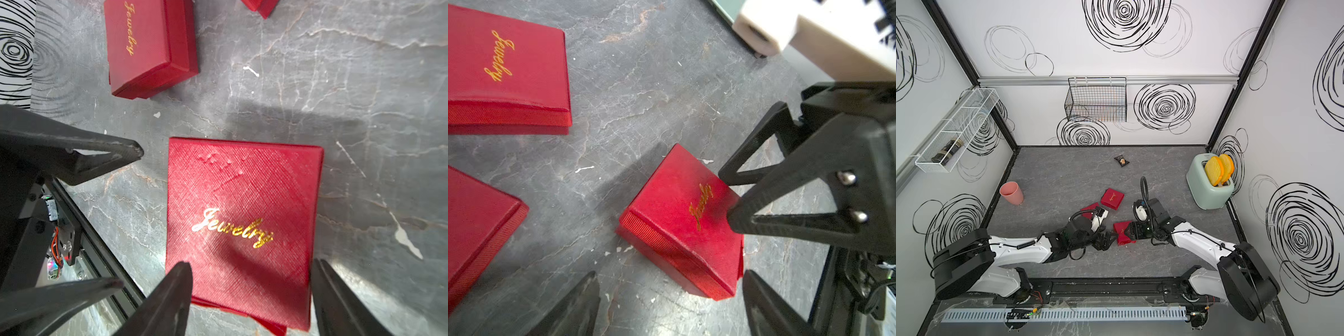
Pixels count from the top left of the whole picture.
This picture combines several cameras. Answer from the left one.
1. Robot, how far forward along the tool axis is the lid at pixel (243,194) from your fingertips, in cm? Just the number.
1.9
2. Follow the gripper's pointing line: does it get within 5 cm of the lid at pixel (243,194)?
yes
